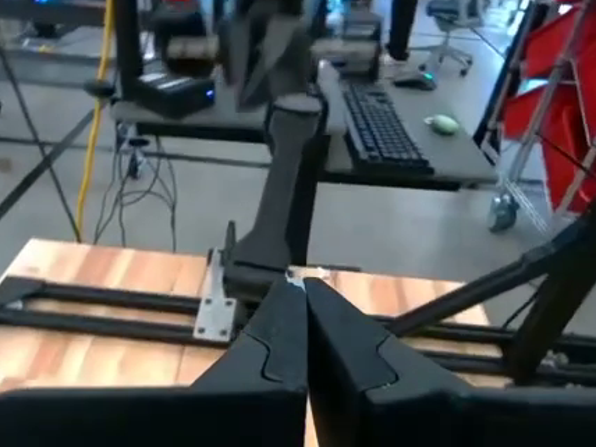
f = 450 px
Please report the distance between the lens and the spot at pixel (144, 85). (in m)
0.83 m.

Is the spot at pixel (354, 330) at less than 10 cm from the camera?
Yes.

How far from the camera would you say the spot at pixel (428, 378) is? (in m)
0.06 m.

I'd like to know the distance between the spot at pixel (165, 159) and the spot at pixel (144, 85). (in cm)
194 cm.

